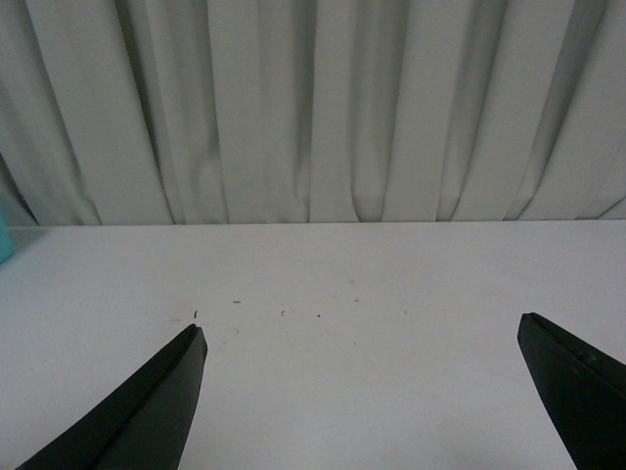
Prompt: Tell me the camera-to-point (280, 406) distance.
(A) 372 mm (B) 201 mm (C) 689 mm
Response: A

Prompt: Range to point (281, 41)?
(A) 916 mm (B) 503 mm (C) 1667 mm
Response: B

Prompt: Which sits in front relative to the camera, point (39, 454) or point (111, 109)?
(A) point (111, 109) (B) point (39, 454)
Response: B

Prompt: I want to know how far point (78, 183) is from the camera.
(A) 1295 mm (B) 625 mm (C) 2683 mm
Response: B

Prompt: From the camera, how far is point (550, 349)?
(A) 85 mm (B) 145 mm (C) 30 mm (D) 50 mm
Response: A

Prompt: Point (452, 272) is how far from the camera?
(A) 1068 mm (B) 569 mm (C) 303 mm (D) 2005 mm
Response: B

